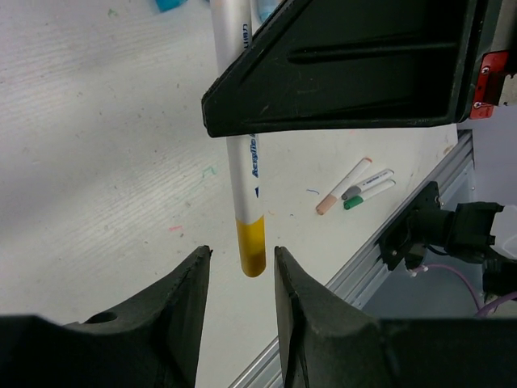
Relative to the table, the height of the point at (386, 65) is 8.5 in.
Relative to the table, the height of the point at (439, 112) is 8.9 in.
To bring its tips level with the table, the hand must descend 6.1 in.
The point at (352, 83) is 8.2 in above the table.
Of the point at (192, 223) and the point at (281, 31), the point at (192, 223) is lower.
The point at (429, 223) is 1.9 in above the table.
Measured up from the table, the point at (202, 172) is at 0.0 in.
